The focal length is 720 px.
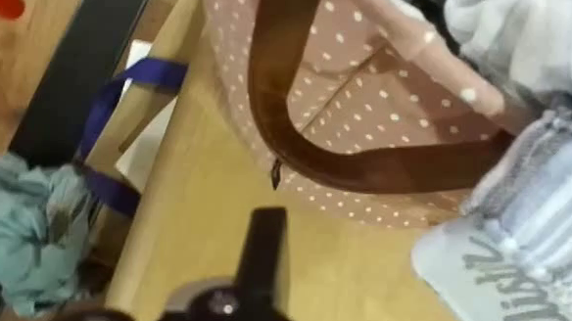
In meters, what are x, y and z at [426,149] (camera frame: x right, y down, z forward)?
(0.054, -0.004, 0.271)

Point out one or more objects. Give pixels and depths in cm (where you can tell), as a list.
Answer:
- crumpled teal cloth [20, 227]: 90.3 cm
- garment [553, 17]

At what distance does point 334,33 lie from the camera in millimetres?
241

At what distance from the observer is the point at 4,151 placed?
106.7cm

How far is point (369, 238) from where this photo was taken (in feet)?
2.175

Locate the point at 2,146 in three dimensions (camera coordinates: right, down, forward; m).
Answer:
(-0.404, -0.020, 1.076)

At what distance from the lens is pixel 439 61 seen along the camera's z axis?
0.215 meters

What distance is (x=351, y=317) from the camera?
2.156 feet

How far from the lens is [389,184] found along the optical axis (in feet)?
0.941

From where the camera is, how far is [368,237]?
0.663 m

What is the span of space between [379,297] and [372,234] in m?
0.058

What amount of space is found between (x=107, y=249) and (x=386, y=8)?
0.755 meters

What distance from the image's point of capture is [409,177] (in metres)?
0.278

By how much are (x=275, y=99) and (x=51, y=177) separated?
28.92 inches

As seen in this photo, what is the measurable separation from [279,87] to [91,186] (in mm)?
663
